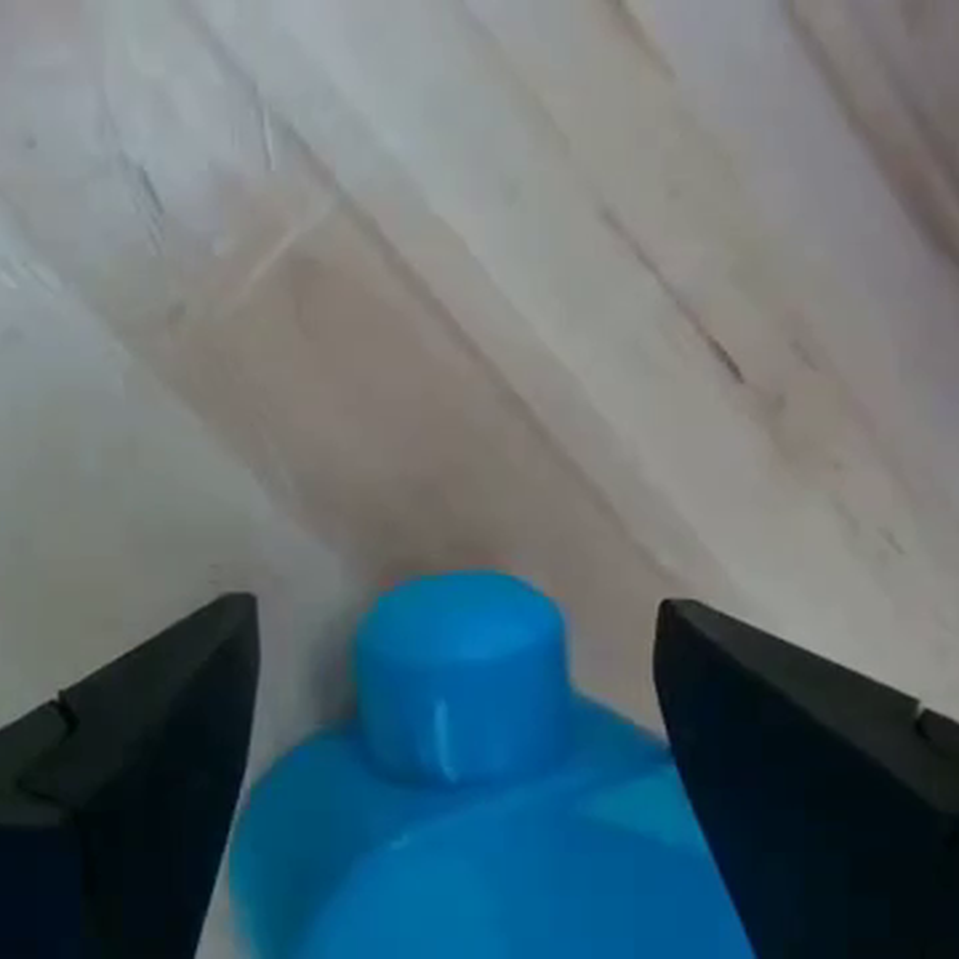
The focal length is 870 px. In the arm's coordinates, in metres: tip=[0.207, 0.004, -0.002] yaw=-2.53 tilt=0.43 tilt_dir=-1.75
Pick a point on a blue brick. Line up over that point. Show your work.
Blue brick: pixel (456, 797)
Going straight down, the gripper lands at: (462, 630)
Gap right in the picture ≈ -0.004 m
Gap up in the picture ≈ -0.018 m
Picture right, in the arm's axes = (cos(yaw), sin(yaw)) = (cos(-2.53), sin(-2.53)) = (-0.819, -0.574)
Picture up, in the arm's axes = (-sin(yaw), cos(yaw)) = (0.574, -0.819)
Move = gap right × picture right + gap up × picture up = -0.004 × (-0.819, -0.574) + (-0.018) × (0.574, -0.819) = (-0.007, 0.017) m
Goal = tip + move = (0.207, 0.004) + (-0.007, 0.017) = (0.200, 0.021) m
Distance to move = √((-0.007)² + 0.017²) = 0.018 m
Lined up already (within 0.02 m)? 0.018 < 0.02, so yes
